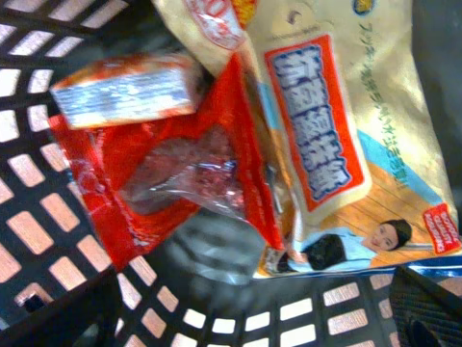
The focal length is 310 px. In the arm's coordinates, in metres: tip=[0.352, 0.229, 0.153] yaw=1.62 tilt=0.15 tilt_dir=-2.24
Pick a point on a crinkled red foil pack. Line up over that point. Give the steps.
Crinkled red foil pack: pixel (106, 150)
Spot straight below the gripper: (273, 183)
Offset right in the image ≈ -0.104 m
Offset up in the image ≈ 0.010 m
Image right, in the arm's axes = (cos(yaw), sin(yaw)) = (cos(1.62), sin(1.62)) = (-0.049, 0.999)
Image up, in the arm's axes = (-sin(yaw), cos(yaw)) = (-0.999, -0.049)
Move = offset right · image right + offset up · image up = -0.104 · (-0.049, 0.999) + 0.010 · (-0.999, -0.049) = (-0.005, -0.104) m
New position = tip + move = (0.352, 0.229) + (-0.005, -0.104) = (0.347, 0.125) m
Length of the move = √((-0.005)² + (-0.104)²) = 0.104 m
Lined up to begin with (within 0.02 m)? 0.104 ≥ 0.02, so no
